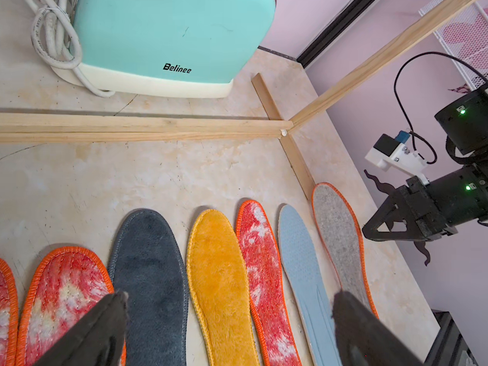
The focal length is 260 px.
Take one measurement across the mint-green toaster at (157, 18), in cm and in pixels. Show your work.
True size ~ 24.3 cm
Edge pixels: (72, 18), (272, 18)
Size in pixels = 272 - 72 = 200 px
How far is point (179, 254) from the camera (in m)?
0.295
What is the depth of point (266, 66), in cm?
66.2
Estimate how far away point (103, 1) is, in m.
0.245
